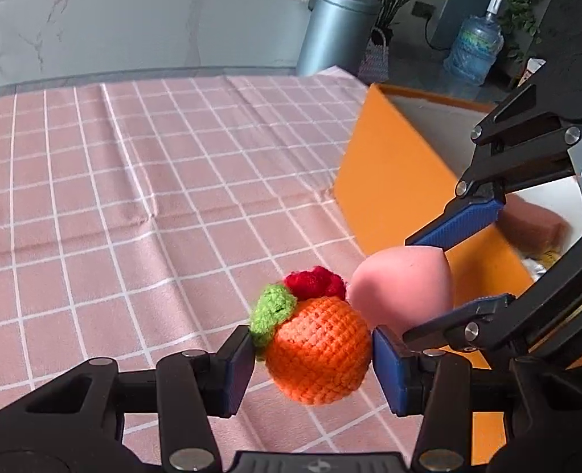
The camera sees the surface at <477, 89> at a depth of 85.7 inches.
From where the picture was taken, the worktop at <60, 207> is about 12.0 inches away.
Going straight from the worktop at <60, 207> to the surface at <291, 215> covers 7.6 inches.
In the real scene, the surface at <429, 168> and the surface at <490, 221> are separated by 3.7 inches, point to point.
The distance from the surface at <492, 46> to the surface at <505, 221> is 87.8 inches.
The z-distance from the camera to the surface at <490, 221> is 7.0 inches.
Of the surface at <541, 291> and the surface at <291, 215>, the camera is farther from the surface at <291, 215>.
